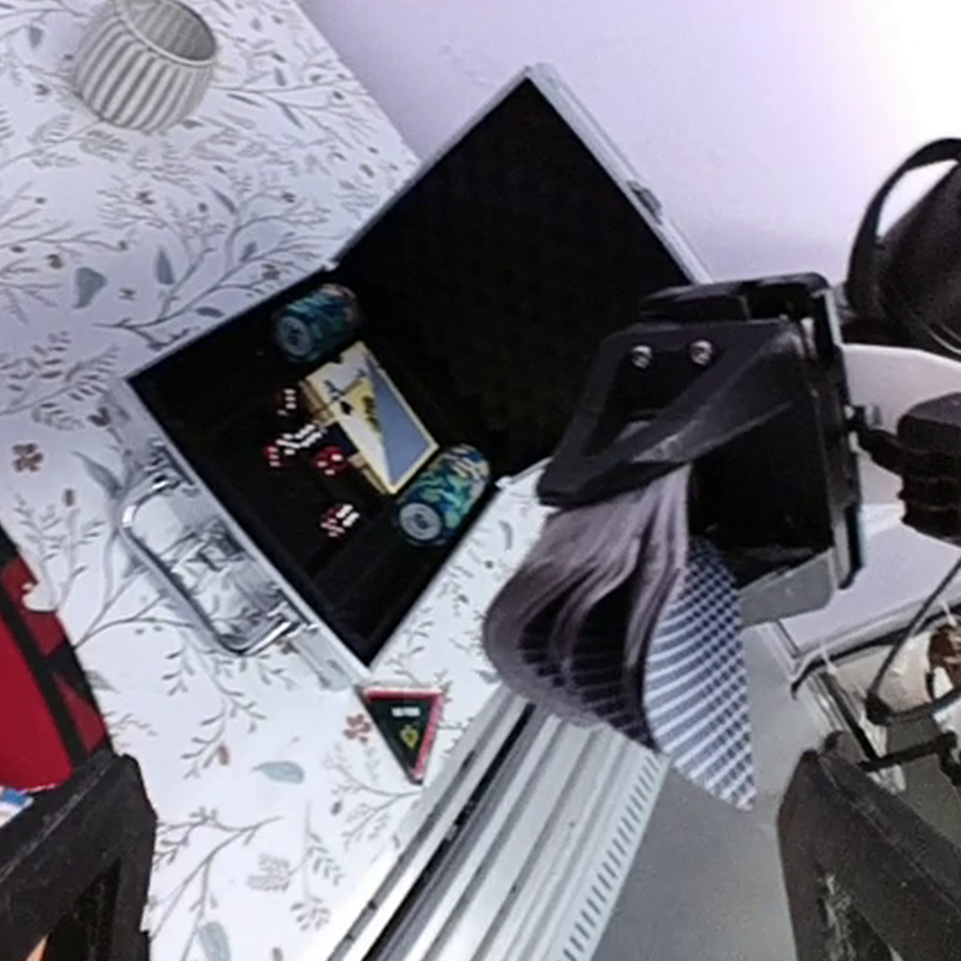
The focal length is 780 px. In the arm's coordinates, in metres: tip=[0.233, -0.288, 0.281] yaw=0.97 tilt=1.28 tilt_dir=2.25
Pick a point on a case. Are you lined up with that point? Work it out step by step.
Case: at (523, 246)
Going straight down, the gripper lands at: (9, 860)
Error right in the image ≈ 0.147 m
Error up in the image ≈ 0.360 m
Image right, in the arm's axes = (cos(yaw), sin(yaw)) = (cos(0.97), sin(0.97)) = (0.565, 0.825)
Image up, in the arm's axes = (-sin(yaw), cos(yaw)) = (-0.825, 0.565)
Move = error right × image right + error up × image up = 0.147 × (0.565, 0.825) + 0.360 × (-0.825, 0.565) = (-0.214, 0.325) m
New position = tip + move = (0.233, -0.288) + (-0.214, 0.325) = (0.019, 0.037) m
Distance to move = √((-0.214)² + 0.325²) = 0.389 m
Lined up (within 0.02 m)? 0.389 ≥ 0.02, so no
